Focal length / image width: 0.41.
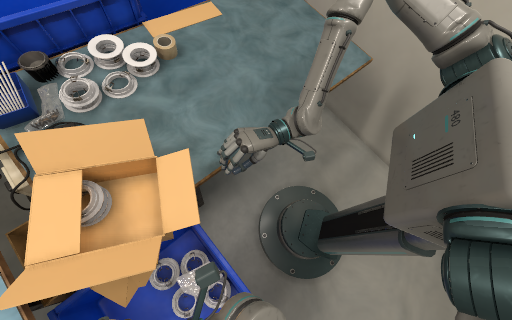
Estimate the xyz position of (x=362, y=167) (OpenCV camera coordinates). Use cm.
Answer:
(78.2, 5.5, 163.3)

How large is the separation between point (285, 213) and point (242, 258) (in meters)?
0.357

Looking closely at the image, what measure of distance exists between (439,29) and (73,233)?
0.833 meters

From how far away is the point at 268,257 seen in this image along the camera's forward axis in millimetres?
1265

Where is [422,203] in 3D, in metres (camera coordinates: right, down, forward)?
(0.287, 0.075, 0.384)

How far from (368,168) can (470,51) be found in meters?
1.308

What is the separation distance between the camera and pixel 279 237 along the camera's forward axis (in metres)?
1.281

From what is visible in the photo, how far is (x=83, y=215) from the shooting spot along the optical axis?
49.9cm

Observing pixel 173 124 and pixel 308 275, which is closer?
pixel 173 124

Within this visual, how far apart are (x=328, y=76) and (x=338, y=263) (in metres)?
1.222

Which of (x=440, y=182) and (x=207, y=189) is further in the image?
(x=207, y=189)

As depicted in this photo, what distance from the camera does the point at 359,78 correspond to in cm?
144.2

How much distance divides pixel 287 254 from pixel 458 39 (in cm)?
116.8

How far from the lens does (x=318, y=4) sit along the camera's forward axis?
4.490 feet

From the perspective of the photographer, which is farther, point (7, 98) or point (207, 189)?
point (207, 189)

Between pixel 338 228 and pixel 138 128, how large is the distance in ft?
3.090

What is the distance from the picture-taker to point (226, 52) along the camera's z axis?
84.1cm

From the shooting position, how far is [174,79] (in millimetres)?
758

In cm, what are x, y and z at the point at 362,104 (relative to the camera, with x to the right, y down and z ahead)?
(73.5, -38.3, 153.6)

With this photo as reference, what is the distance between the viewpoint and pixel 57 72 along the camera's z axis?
693 mm

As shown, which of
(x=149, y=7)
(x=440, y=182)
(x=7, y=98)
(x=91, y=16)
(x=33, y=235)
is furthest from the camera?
(x=149, y=7)

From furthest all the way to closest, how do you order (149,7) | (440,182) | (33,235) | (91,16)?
(149,7) → (91,16) → (33,235) → (440,182)

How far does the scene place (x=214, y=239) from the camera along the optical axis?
4.233 feet
